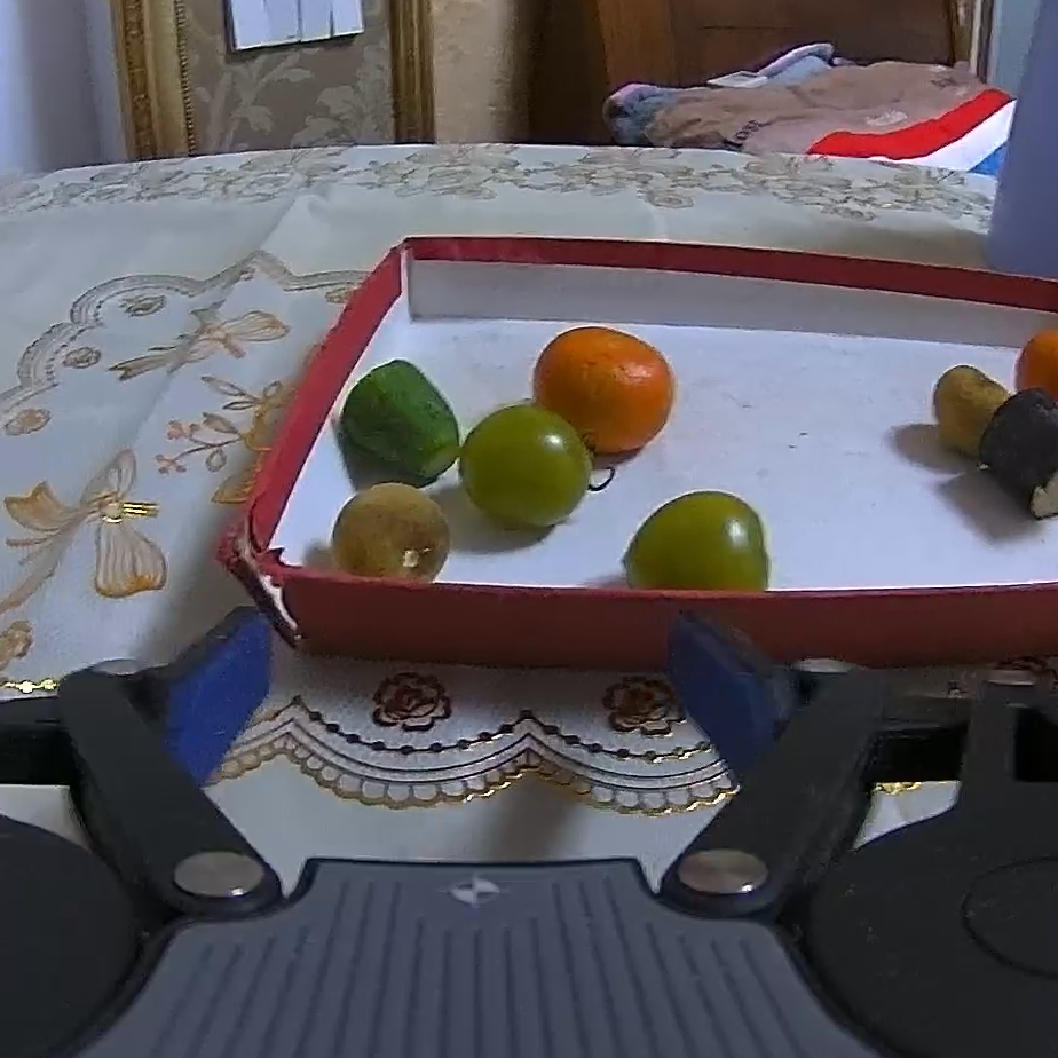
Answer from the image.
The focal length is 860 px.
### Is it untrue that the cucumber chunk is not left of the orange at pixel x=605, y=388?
yes

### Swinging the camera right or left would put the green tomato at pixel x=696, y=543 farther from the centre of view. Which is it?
left

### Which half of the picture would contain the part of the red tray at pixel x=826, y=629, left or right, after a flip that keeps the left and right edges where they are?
right

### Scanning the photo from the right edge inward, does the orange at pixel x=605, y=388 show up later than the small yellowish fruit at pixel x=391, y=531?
no

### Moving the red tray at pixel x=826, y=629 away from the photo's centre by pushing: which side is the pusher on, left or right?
left

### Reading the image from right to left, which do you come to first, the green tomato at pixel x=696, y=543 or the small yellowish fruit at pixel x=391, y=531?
the green tomato

